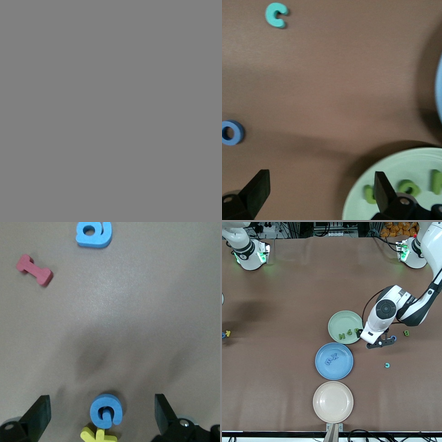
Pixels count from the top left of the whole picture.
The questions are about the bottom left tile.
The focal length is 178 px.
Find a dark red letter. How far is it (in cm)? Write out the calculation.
Pixel: (34, 269)
Opposite edges: (19, 260), (50, 280)
Size in pixels = sqrt((50 - 19)^2 + (280 - 260)^2) = 37 px
True size: about 3.3 cm
Distance = focal length * true size / size in pixels = 178 * 3.3 / 37 = 15.9 cm
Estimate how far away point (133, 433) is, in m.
0.174
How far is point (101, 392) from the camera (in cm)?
17.3
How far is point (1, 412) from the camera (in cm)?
17.5
